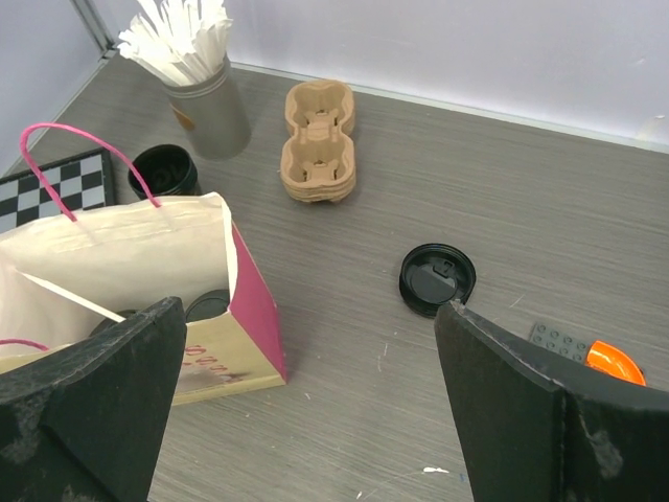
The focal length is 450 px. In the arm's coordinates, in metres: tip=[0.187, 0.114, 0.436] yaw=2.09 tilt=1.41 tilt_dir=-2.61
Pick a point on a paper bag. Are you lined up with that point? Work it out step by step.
Paper bag: pixel (61, 272)
Where the gripper would land if lowered straight down: (353, 464)
Error right in the image: about -0.268 m
Error up in the image: about 0.151 m
Image right, in the arm's axes = (cos(yaw), sin(yaw)) = (cos(2.09), sin(2.09)) = (-0.496, 0.868)
Image up, in the arm's axes = (-sin(yaw), cos(yaw)) = (-0.868, -0.496)
Move = error right * image right + error up * image up = -0.268 * (-0.496, 0.868) + 0.151 * (-0.868, -0.496) = (0.002, -0.308) m
Target = tip + move = (0.187, 0.114) + (0.002, -0.308) = (0.189, -0.194) m
Length of the move = sqrt(0.002^2 + (-0.308)^2) = 0.308 m
Lined up (within 0.02 m)? 0.308 >= 0.02, so no
